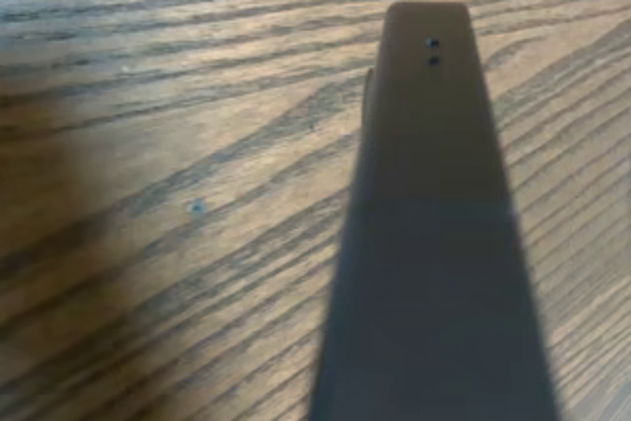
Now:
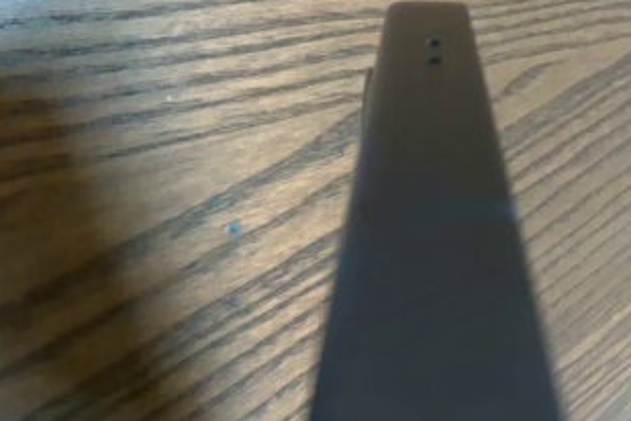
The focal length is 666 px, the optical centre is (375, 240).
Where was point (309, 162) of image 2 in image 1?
[277, 138]
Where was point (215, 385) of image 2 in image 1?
[180, 369]
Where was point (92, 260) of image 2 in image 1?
[46, 239]
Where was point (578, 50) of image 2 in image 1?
[559, 26]
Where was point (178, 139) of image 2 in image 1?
[136, 113]
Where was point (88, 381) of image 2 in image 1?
[44, 365]
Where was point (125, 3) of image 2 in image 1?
out of view
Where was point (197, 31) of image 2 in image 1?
out of view
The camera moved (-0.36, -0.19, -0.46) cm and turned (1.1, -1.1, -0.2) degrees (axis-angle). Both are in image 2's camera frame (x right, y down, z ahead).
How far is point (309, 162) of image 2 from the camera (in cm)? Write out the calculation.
Same point in image 1: (277, 138)
Lens distortion: small
Without the rotation = (277, 138) rotated by (-1.1, 1.1, 0.2) degrees = (291, 151)
Disparity in x = 291 - 309 = -18 px
Pixels from centre = 291 - 375 = -84 px
Depth = (focal length * move right - pixels from centre * move ahead) / disparity = (666 * (-0.36) - (-84) * (-0.46)) / (-18) = (-239.76 - 38.64) / (-18) = -278.4 / (-18) = 15.5 cm
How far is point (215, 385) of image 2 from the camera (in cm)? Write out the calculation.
Same point in image 1: (180, 369)
Lens distortion: small
Without the rotation = (180, 369) rotated by (-1.1, 1.1, 0.2) degrees = (193, 381)
Disparity in x = 193 - 215 = -22 px
Pixels from centre = 193 - 375 = -182 px
Depth = (focal length * move right - pixels from centre * move ahead) / disparity = (666 * (-0.36) - (-182) * (-0.46)) / (-22) = (-239.76 - 83.72) / (-22) = -323.48 / (-22) = 14.7 cm
